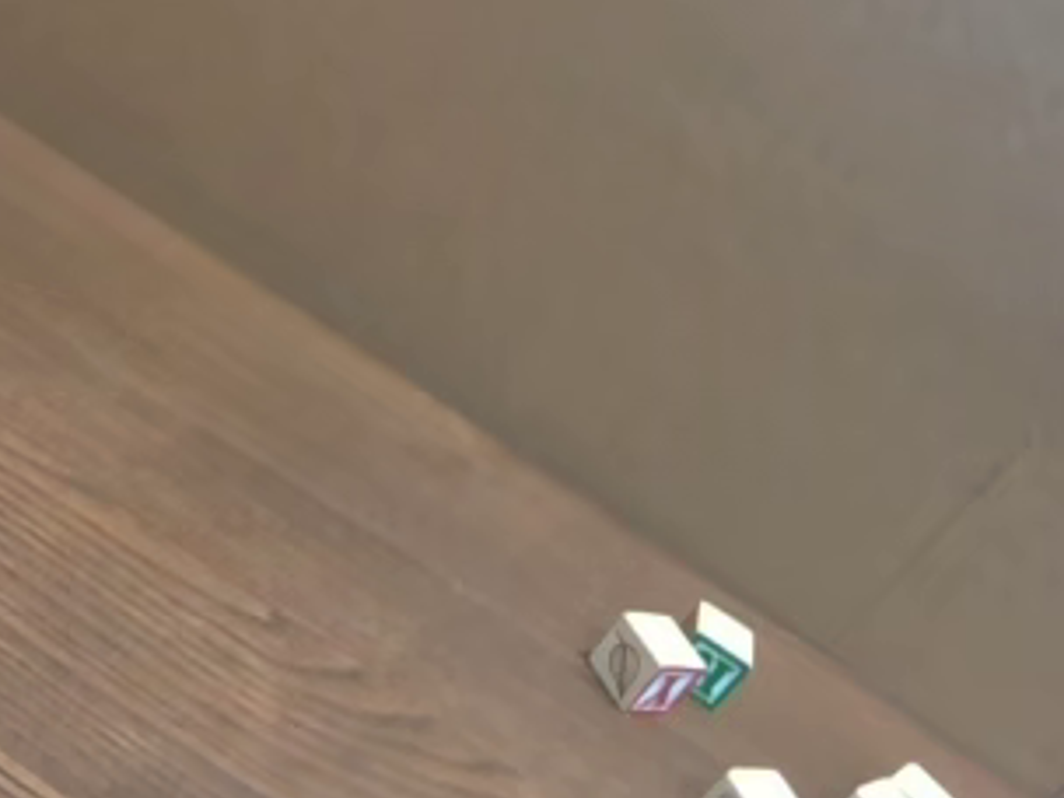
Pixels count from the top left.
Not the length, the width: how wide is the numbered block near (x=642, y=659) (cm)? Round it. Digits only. 4
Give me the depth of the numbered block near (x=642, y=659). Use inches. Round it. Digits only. 19
